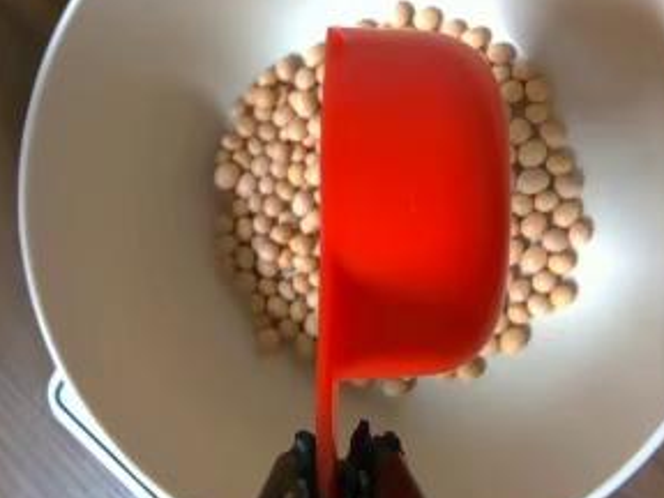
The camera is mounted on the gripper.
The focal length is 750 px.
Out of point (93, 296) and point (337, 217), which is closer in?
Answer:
point (337, 217)
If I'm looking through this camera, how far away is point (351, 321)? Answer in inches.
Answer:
3.6
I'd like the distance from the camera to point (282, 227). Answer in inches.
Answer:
9.0
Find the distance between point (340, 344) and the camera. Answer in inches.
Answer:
3.6
